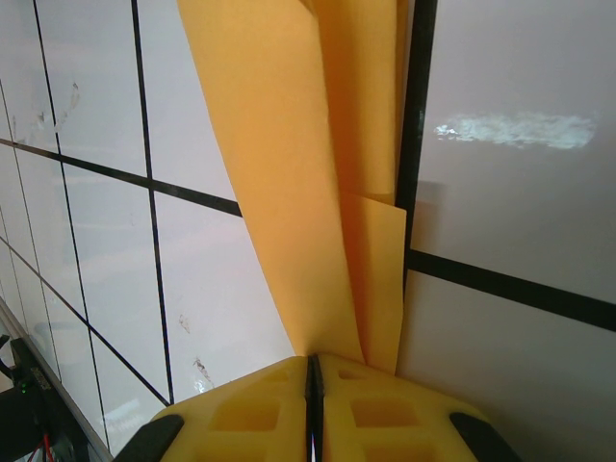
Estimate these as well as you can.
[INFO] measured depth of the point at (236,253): 110 mm
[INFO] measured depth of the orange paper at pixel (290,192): 78 mm
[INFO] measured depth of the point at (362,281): 75 mm
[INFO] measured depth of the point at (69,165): 192 mm
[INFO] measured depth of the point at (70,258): 226 mm
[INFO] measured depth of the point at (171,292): 143 mm
